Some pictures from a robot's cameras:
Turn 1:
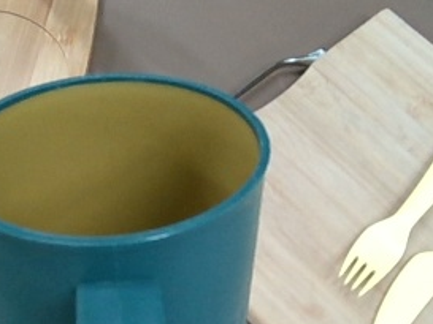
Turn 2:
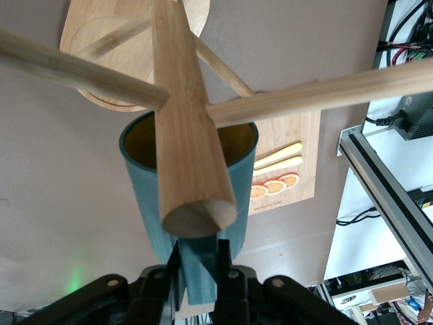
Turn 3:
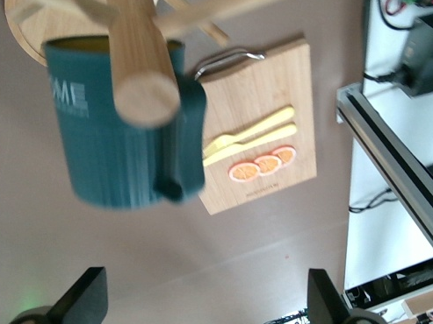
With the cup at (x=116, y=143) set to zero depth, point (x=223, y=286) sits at 929 mm.
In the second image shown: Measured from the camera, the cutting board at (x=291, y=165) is 535 mm away.
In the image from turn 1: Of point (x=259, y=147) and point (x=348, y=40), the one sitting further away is point (x=348, y=40).
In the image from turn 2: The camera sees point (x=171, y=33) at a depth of 143 mm.
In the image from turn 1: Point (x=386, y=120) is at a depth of 420 mm.
